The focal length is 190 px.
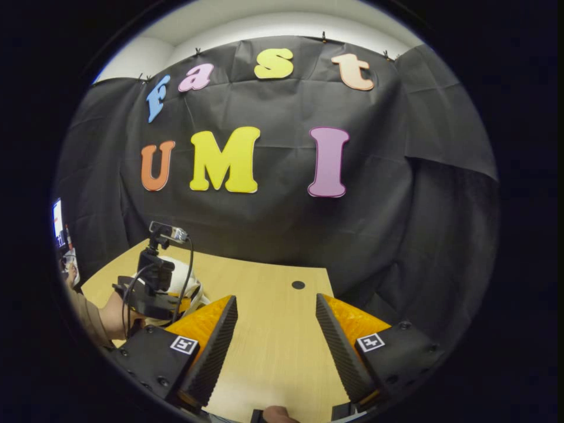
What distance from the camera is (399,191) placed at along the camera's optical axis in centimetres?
80.5

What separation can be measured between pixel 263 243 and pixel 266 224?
0.374 feet

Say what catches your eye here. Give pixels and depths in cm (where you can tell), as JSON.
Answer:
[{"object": "table", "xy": [275, 352], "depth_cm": 41.6}, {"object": "lit screen", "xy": [58, 217]}, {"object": "white suitcase", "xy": [178, 277]}]

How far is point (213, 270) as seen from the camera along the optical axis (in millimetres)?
838

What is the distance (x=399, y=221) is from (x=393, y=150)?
40.4 cm

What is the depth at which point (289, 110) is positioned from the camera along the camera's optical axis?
75.5 cm

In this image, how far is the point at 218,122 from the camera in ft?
2.620

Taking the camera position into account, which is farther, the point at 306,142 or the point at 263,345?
the point at 306,142

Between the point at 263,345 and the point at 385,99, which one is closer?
the point at 263,345

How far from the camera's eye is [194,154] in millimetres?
859

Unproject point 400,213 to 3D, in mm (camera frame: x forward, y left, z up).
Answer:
(843, -601, 4)

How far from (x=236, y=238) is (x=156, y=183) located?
0.608m

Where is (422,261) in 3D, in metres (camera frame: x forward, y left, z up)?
(0.751, -0.712, -0.261)

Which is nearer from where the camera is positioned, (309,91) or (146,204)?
(309,91)

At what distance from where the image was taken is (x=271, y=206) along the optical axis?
0.863m

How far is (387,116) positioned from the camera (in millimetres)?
734

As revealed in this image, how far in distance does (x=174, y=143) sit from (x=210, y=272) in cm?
79.0

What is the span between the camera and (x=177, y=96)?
2.643ft
